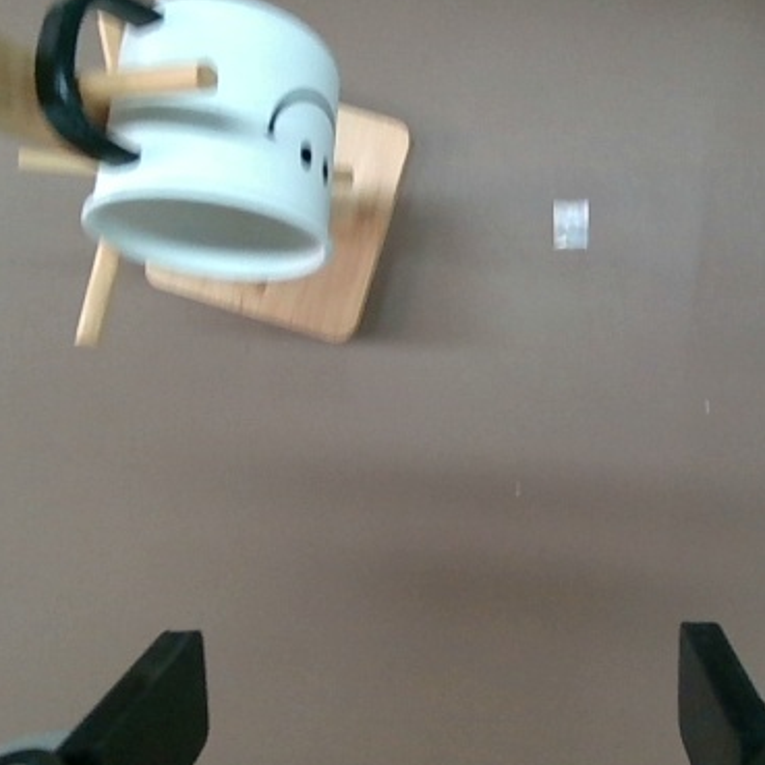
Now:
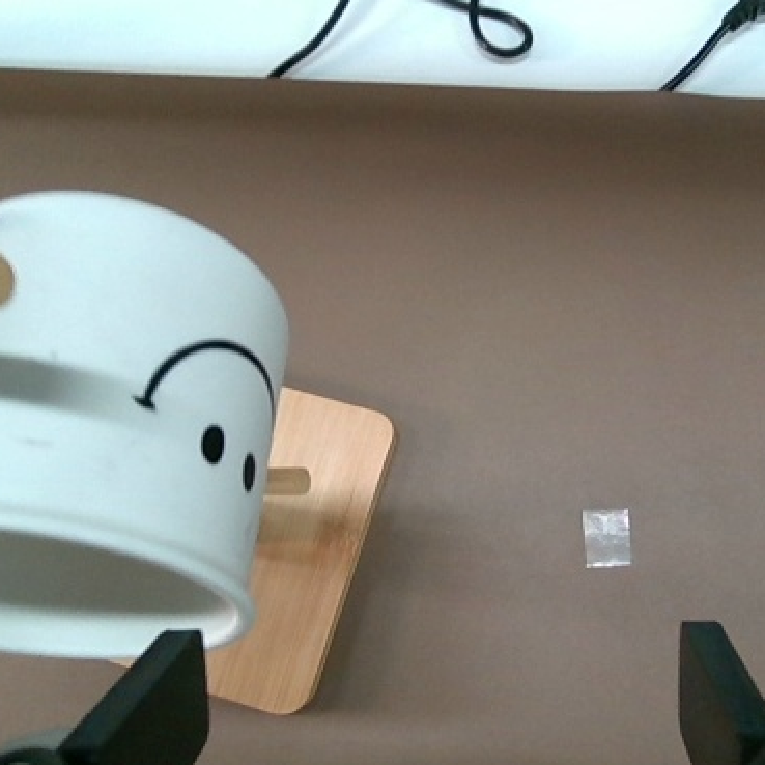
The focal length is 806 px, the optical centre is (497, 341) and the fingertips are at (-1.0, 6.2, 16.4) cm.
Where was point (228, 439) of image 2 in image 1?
[313, 154]
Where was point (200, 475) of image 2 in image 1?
[301, 175]
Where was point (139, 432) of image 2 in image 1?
[269, 149]
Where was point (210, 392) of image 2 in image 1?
[302, 125]
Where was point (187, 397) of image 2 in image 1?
[291, 128]
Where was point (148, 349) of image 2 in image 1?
[267, 99]
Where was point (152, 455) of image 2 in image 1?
[277, 162]
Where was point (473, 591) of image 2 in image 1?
[470, 261]
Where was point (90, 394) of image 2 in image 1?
[243, 128]
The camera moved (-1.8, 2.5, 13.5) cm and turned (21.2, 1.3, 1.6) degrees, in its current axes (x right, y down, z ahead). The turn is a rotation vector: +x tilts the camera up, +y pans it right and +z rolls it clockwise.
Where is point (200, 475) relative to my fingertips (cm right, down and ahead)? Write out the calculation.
In image 1: (301, 175)
Lens distortion: small
With the camera's turn undone = (301, 175) rotated by (-21.2, -1.3, -1.6) degrees = (282, 483)
Parallax in x = 282 − 200 = 82 px
Pixels from centre = 282 − 497 = -215 px
Depth = (focal length × move right − pixels from centre × move ahead) ÷ parallax = (806 × (-1.8) − (-215) × 13.5) ÷ 82 = (-1450.8 − (-2902.5)) ÷ 82 = 1451.7 ÷ 82 = 17.7 cm
Right of the camera = (x − centre x) × depth ÷ focal length = (200 − 497) × 17.7 ÷ 806 = -6.5 cm
Down from the camera = (y − centre y) × depth ÷ focal length = (475 − 341) × 17.7 ÷ 806 = 2.9 cm
From the fingertips = (right, down, depth) − fingertips = (-6.5, 2.9, 17.7) − (-1.0, 6.2, 16.4) = (-5.5, -3.3, 1.3) cm
Between the fingers? no
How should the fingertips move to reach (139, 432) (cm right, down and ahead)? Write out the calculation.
In image 1: (269, 149)
Lens distortion: small
With the camera's turn undone = (269, 149) rotated by (-21.2, -1.3, -1.6) degrees = (252, 458)
Parallax in x = 252 − 139 = 113 px
Pixels from centre = 252 − 497 = -245 px
Depth = (focal length × move right − pixels from centre × move ahead) ÷ parallax = (806 × (-1.8) − (-245) × 13.5) ÷ 113 = (-1450.8 − (-3307.5)) ÷ 113 = 1856.7 ÷ 113 = 16.4 cm
Right of the camera = (x − centre x) × depth ÷ focal length = (139 − 497) × 16.4 ÷ 806 = -7.3 cm
Down from the camera = (y − centre y) × depth ÷ focal length = (432 − 341) × 16.4 ÷ 806 = 1.9 cm
From the fingertips = (right, down, depth) − fingertips = (-7.3, 1.9, 16.4) − (-1.0, 6.2, 16.4) = (-6.3, -4.3, 0.0) cm
Between the fingers? no
